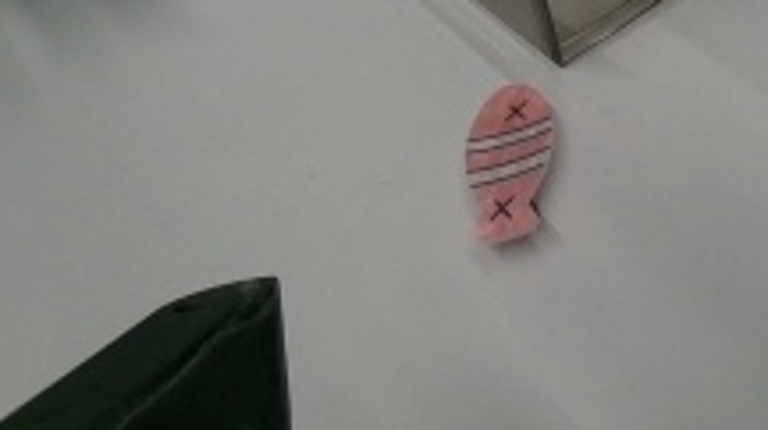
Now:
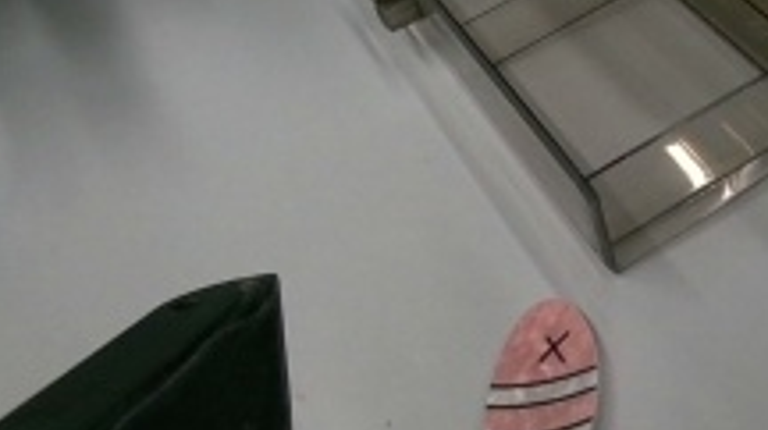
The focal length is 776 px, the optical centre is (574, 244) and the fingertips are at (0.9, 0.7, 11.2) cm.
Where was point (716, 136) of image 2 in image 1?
out of view
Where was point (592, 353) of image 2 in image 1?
[546, 111]
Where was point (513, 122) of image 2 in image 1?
out of view
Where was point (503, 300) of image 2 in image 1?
[471, 93]
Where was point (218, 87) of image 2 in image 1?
out of view
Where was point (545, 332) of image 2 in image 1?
[509, 103]
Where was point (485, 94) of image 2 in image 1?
out of view
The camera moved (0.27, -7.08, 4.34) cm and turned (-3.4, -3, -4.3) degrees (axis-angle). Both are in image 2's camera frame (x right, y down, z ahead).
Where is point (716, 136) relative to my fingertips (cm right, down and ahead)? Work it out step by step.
In image 1: out of view, so can't triangulate
Depth ≈ 17.1 cm
Right of the camera = (x − centre x) × depth / focal length = (716 − 574) × 17.1 / 776 = 3.1 cm
Down from the camera = (y − centre y) × depth / focal length = (136 − 244) × 17.1 / 776 = -2.4 cm
Offset = (right, down, depth) − fingertips = (3.1, -2.4, 17.1) − (0.9, 0.7, 11.2) = (2.2, -3.1, 5.9) cm
Would the fingertips close on that exact spot? no
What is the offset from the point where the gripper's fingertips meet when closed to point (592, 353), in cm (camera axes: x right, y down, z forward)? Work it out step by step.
In image 1: (546, 111)
Lens distortion: small
With the camera's turn undone = (546, 111) rotated by (3.4, 3, 4.3) degrees = (598, 63)
Shift in y = 63 − 353 = -290 px
Pixels from centre = 63 − 244 = -181 px
Depth = (focal length × move down − pixels from centre × move ahead) / shift = (776 × (-7.08) − (-181) × 4.34) / (-290) = (-5494.08 − (-785.54)) / (-290) = -4708.54 / (-290) = 16.2 cm
Right of the camera = (x − centre x) × depth / focal length = (592 − 574) × 16.2 / 776 = 0.4 cm
Down from the camera = (y − centre y) × depth / focal length = (353 − 244) × 16.2 / 776 = 2.3 cm
Offset = (right, down, depth) − fingertips = (0.4, 2.3, 16.2) − (0.9, 0.7, 11.2) = (-0.5, 1.6, 5.0) cm
Would the fingertips close on that exact spot? no
